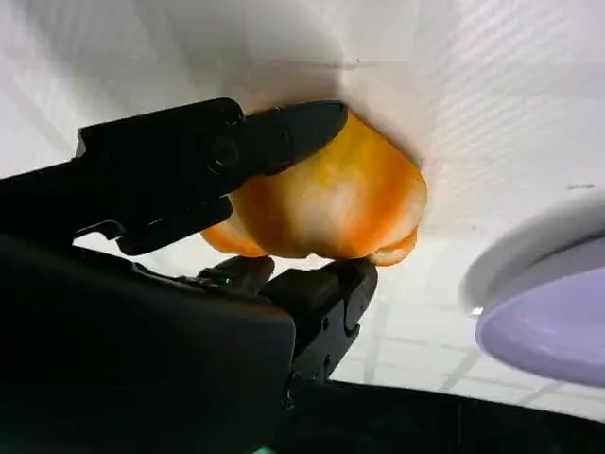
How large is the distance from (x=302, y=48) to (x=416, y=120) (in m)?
0.047

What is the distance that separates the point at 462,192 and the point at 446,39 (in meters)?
0.070

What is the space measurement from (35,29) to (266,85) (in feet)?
0.291

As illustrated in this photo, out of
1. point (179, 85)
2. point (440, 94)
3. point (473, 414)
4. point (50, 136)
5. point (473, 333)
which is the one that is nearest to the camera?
point (440, 94)

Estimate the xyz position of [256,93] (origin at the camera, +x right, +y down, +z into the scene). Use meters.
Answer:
(-0.017, -0.052, 0.139)

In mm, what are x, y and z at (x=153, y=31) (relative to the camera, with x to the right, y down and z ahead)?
(-51, -69, 126)

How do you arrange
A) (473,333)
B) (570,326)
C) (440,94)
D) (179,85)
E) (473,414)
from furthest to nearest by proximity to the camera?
(473,414), (473,333), (570,326), (179,85), (440,94)

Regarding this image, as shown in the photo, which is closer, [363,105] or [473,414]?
[363,105]

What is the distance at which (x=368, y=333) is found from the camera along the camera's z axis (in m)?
0.340

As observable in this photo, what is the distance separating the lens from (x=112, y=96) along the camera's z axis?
6.12 inches

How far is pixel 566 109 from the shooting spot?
0.386ft

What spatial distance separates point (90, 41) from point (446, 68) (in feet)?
0.414

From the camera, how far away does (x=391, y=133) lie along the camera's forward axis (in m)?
0.141

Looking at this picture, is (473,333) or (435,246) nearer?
(435,246)

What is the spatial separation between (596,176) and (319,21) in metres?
0.116

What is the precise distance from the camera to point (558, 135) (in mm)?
126

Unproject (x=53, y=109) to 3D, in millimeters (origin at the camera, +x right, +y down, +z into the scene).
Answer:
(-116, -57, 170)

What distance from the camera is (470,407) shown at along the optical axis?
76.6 cm

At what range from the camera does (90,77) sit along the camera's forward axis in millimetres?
149

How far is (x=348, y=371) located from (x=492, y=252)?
1.051 ft

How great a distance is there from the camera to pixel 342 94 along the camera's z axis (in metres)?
0.131

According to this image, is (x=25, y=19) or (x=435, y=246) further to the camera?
(x=435, y=246)

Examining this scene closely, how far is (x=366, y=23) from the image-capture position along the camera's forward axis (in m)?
0.109
